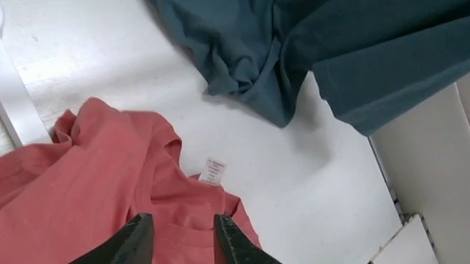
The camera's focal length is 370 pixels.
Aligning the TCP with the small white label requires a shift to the right.
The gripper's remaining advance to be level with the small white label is 20.9 centimeters.
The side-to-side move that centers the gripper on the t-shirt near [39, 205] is 13.3 centimeters left.
